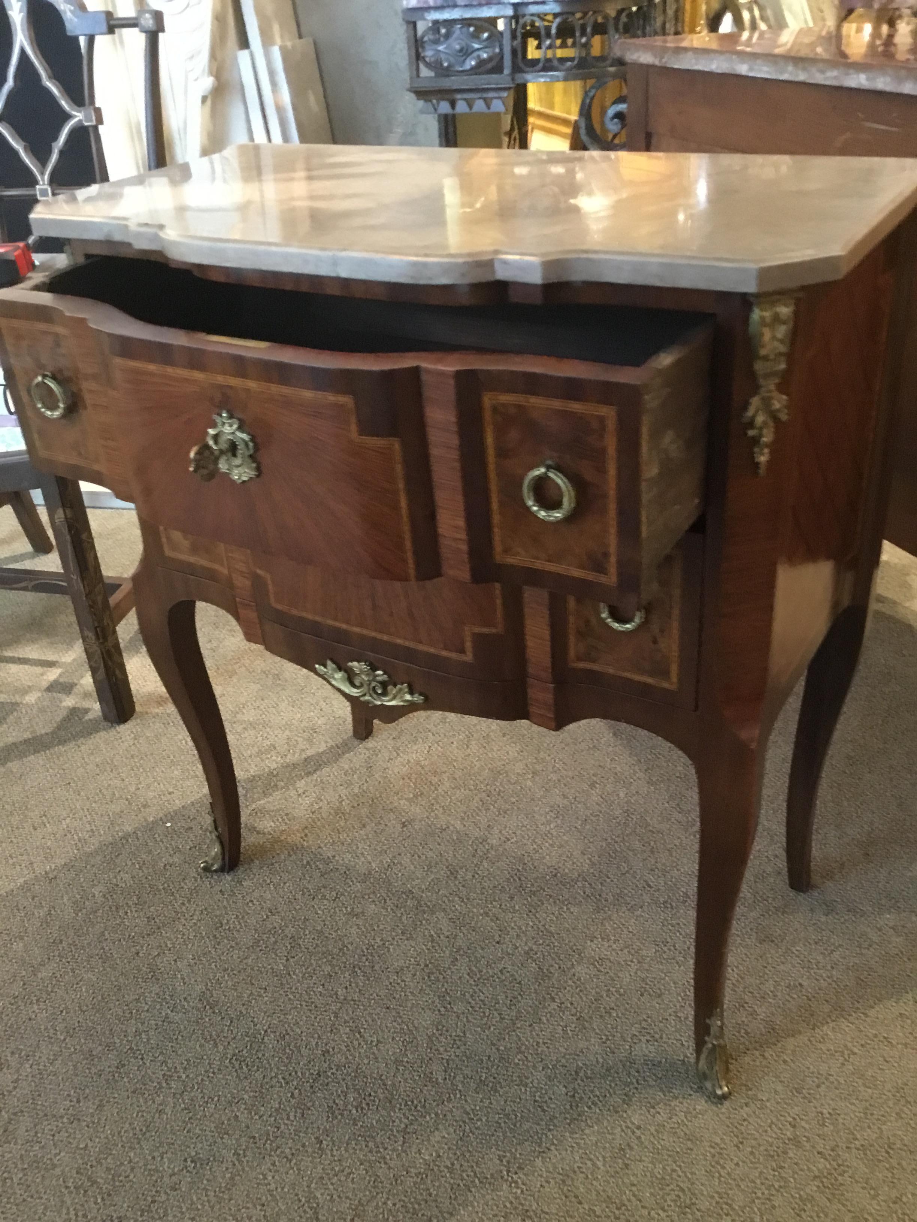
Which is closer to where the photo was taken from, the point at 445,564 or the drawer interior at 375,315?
The point at 445,564.
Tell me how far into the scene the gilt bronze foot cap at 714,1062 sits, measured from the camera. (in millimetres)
1468 mm.
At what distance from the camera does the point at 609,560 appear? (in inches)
44.5 in.
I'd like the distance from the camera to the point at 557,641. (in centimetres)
131.7 cm.
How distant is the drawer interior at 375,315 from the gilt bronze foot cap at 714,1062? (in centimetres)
79.2 cm.
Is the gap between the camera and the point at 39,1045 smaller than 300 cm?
Yes.
